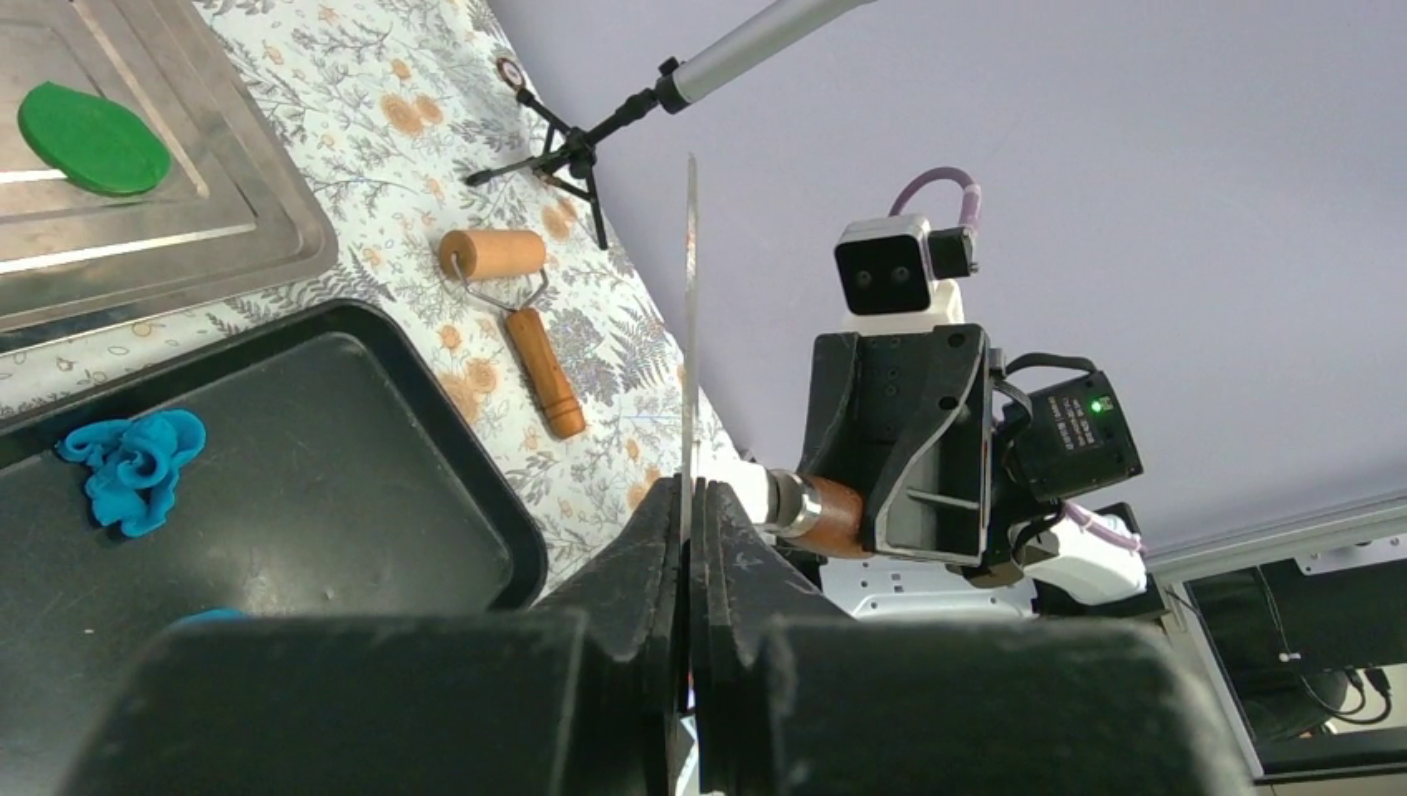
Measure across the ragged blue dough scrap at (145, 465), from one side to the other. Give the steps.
Actual span ~ 4.8 cm
Edge pixels: (119, 420), (170, 509)
Span in the image = sqrt((170 - 119)**2 + (509 - 420)**2) = 103 px
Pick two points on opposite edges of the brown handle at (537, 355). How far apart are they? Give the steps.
Actual span ~ 11.7 cm
Edge pixels: (518, 310), (573, 435)
Span in the image = sqrt((573 - 518)**2 + (435 - 310)**2) = 137 px
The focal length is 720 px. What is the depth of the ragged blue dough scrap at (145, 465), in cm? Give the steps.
Distance = focal length * actual span / span in the image = 720 * 4.8 / 103 = 33.6 cm
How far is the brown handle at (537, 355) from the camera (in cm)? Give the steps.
Distance = focal length * actual span / span in the image = 720 * 11.7 / 137 = 61.5 cm
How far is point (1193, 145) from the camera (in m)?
0.659
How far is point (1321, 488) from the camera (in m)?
0.745
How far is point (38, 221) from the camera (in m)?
0.354
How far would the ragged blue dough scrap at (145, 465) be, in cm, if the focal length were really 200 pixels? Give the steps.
Distance = focal length * actual span / span in the image = 200 * 4.8 / 103 = 9.3 cm
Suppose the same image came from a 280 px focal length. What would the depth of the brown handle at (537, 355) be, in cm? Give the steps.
Distance = focal length * actual span / span in the image = 280 * 11.7 / 137 = 23.9 cm
